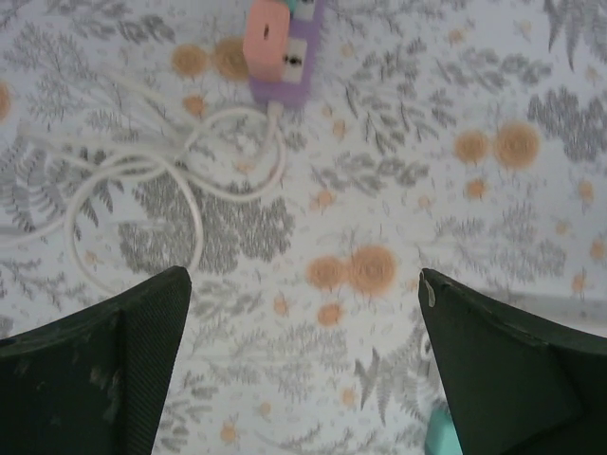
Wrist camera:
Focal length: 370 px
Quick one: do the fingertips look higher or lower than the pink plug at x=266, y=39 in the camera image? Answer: lower
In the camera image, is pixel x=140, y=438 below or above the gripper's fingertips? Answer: below
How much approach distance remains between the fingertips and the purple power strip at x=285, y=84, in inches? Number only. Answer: 7.7
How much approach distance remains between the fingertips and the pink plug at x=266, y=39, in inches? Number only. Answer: 7.1
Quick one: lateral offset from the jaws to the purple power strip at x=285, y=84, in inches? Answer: left: 0.6
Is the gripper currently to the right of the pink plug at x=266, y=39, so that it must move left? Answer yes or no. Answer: yes
